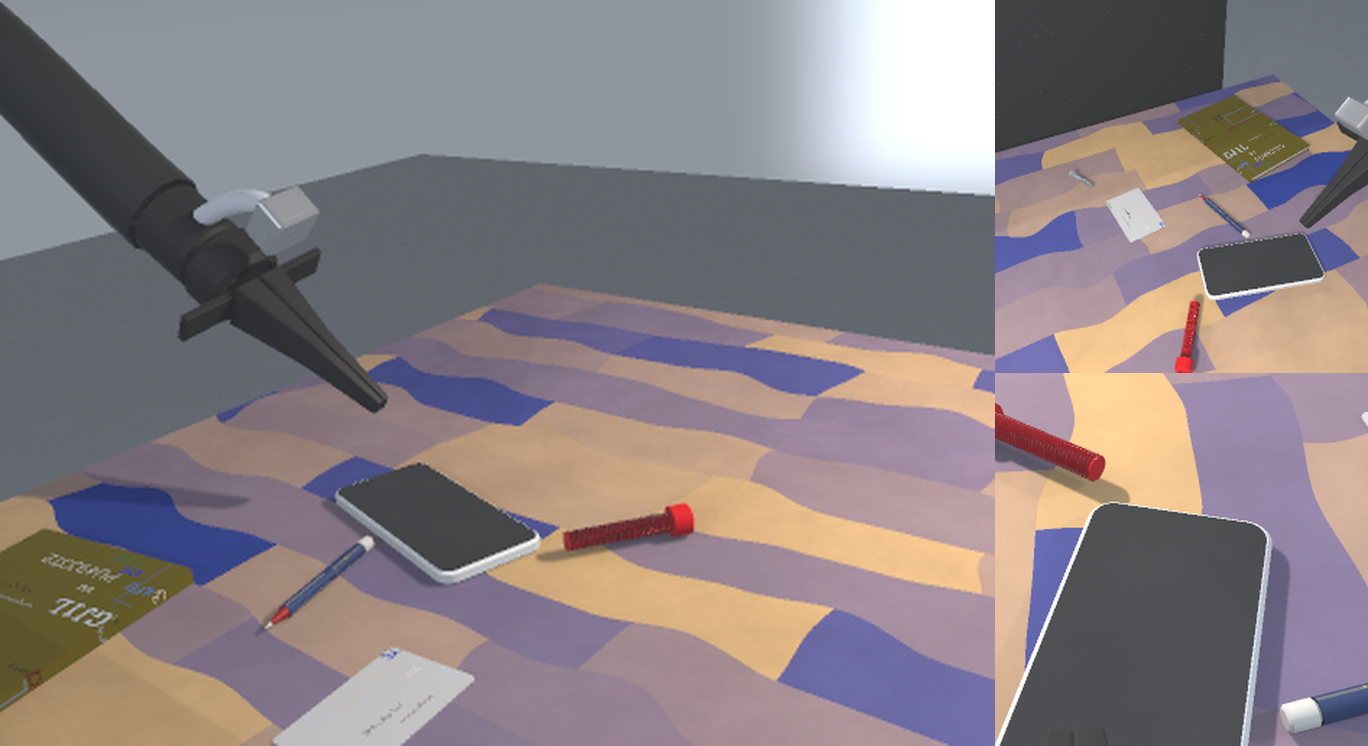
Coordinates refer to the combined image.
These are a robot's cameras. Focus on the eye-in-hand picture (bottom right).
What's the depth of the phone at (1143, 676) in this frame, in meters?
Approx. 0.183 m.
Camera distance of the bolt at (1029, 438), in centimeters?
Approx. 24.6 cm.
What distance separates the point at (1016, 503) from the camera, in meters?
Approx. 0.239 m.
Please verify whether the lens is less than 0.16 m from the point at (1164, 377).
No.
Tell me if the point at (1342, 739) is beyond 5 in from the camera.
Yes.
